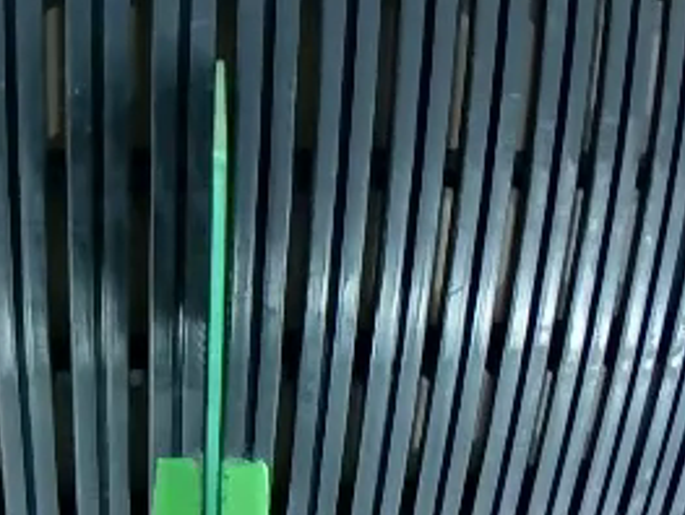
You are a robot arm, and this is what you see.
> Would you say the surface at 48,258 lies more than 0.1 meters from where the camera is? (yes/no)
Yes.
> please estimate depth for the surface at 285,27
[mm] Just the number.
172
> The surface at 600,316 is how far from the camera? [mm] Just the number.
213
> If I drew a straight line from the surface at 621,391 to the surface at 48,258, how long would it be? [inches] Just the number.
5.5
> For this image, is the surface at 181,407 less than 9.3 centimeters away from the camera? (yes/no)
No.
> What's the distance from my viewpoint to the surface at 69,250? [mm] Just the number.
178
